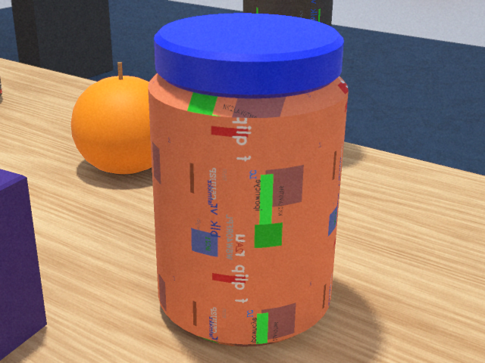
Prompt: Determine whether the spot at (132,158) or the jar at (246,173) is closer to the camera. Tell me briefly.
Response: The jar at (246,173) is the nearer one.

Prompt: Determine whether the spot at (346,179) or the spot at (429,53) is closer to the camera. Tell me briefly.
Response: The spot at (346,179) is the nearer one.

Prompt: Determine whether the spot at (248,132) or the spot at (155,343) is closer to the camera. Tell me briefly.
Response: The spot at (248,132) is the nearer one.

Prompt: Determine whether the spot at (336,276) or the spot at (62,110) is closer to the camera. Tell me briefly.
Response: The spot at (336,276) is the nearer one.

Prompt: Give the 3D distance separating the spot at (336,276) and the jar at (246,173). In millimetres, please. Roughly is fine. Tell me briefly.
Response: ~107 mm

